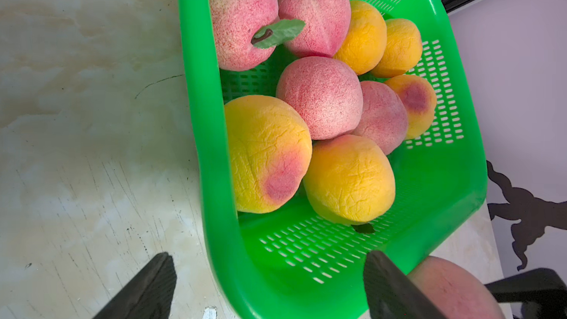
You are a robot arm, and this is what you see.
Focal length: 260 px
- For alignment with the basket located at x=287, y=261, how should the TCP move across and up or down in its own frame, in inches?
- It's 0.5 inches to the right and 2.2 inches down in the gripper's frame.
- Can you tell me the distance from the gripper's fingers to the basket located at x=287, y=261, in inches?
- About 2.9 inches.
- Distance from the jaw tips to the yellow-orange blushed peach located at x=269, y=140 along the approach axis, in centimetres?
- 6.5 centimetres along the approach axis.
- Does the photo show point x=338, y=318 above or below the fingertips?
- Point x=338, y=318 appears below the fingertips in the photo.
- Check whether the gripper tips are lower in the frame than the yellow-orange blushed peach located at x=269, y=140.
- Yes.
